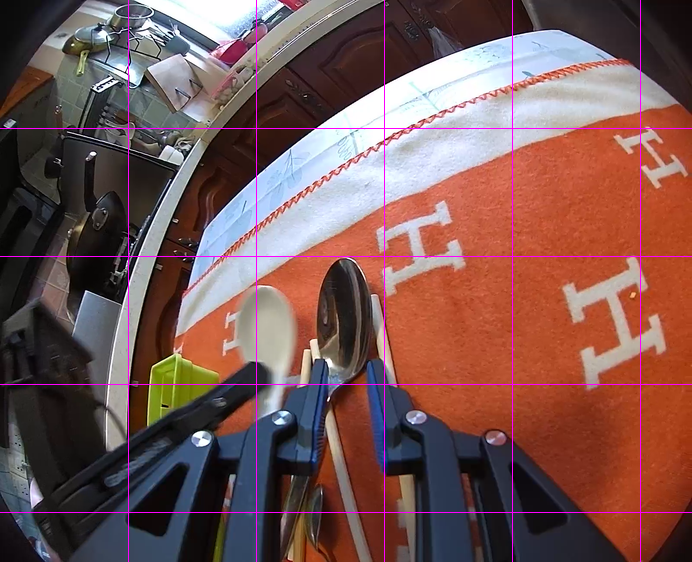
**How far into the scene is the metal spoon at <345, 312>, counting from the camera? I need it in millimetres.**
131 mm.

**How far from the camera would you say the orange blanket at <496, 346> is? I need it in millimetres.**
96 mm.

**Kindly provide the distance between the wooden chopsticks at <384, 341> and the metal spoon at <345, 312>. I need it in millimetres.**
24 mm.

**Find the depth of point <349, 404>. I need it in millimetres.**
129 mm.

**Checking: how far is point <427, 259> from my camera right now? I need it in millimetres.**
130 mm.

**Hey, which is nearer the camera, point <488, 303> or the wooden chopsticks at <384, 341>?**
Point <488, 303>.

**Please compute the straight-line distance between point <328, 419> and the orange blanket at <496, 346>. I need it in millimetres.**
91 mm.

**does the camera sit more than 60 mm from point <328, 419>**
Yes.

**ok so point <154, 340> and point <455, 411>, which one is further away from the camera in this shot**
Point <154, 340>.

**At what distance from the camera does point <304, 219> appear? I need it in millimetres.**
213 mm.

